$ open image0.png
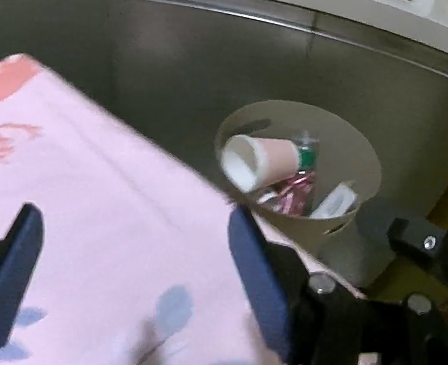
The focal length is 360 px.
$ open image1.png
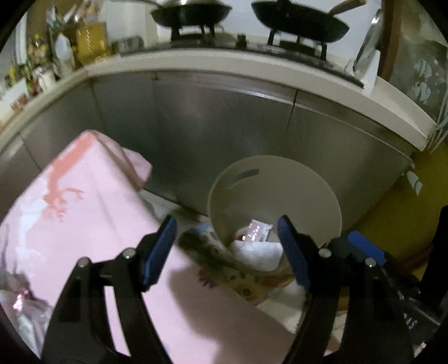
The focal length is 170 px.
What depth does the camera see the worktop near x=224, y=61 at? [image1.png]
299 millimeters.

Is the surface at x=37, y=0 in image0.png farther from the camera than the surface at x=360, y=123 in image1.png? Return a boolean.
True

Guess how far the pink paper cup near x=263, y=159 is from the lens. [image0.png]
417 millimeters.

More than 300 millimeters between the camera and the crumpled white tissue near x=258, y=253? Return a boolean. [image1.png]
True

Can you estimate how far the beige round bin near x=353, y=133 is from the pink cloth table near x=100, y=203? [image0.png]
349 millimeters.

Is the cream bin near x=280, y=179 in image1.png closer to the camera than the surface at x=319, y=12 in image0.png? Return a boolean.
True

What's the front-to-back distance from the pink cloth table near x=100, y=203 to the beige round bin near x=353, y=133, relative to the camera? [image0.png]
178 millimeters.

